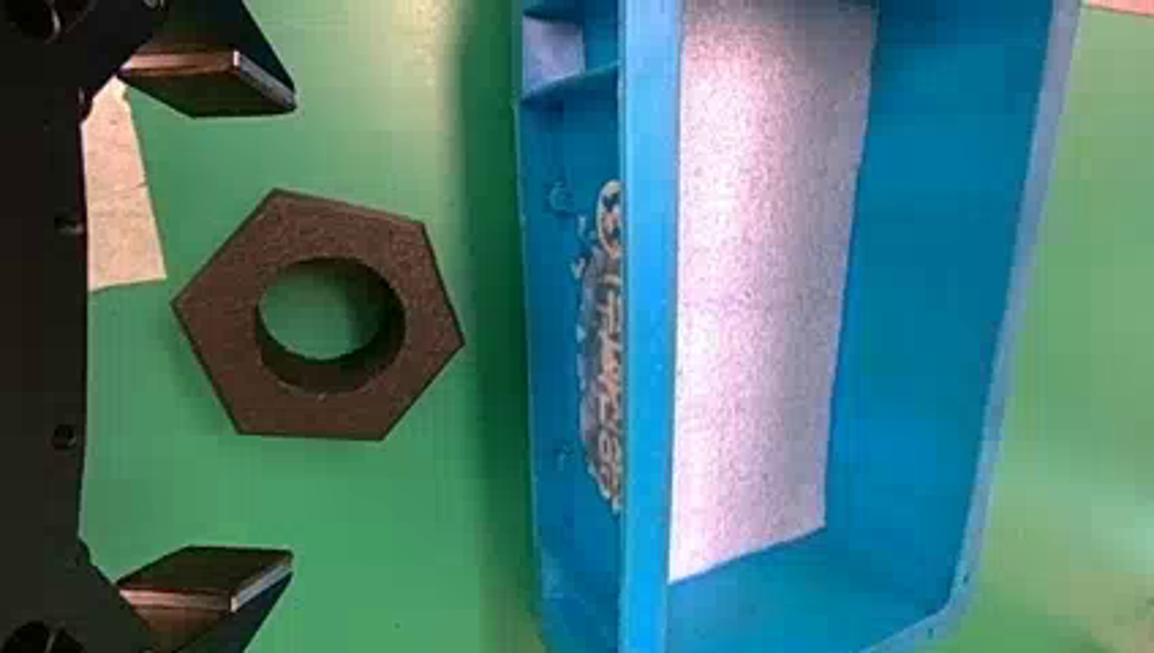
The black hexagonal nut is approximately eighty-four millimetres in width.
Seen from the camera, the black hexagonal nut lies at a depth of two hundred ten millimetres.
